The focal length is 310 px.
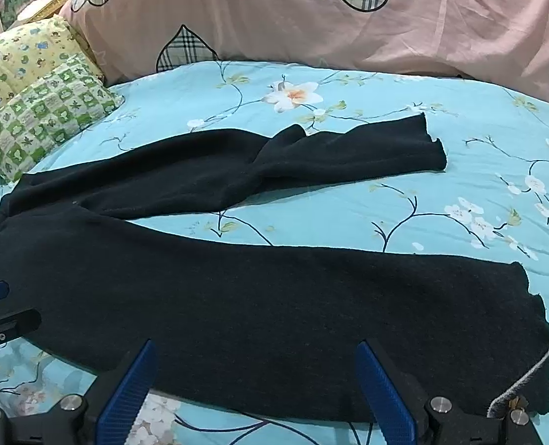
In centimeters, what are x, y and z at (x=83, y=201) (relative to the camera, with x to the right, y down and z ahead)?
(-23.8, -3.3, 32.9)

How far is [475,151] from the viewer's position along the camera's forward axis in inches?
12.12

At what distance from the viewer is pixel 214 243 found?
243 mm

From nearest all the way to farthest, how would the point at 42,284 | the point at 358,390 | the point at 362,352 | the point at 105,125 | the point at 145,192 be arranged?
the point at 362,352 < the point at 358,390 < the point at 42,284 < the point at 145,192 < the point at 105,125

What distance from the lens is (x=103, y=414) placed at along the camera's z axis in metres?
0.060

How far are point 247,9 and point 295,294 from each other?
59.8 cm

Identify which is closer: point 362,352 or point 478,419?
point 478,419

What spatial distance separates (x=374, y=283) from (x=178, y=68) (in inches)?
26.03

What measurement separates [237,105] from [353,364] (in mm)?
472

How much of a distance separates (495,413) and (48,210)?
0.515m

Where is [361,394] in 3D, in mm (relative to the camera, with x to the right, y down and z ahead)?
(46, 85, 131)

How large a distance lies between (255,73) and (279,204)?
40.8cm

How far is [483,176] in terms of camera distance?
0.271 m

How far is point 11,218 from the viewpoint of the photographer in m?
0.350

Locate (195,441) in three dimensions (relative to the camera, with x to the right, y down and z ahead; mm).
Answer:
(-41, 115, 127)

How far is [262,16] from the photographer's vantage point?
1.729 feet

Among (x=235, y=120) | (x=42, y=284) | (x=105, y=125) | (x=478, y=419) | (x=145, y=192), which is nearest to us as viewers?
(x=478, y=419)

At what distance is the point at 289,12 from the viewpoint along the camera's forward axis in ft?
1.685

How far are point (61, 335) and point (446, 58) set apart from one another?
71.9 cm

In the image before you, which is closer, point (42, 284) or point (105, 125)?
point (42, 284)

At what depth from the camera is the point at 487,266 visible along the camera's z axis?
161 mm

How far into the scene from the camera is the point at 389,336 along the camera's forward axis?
151mm
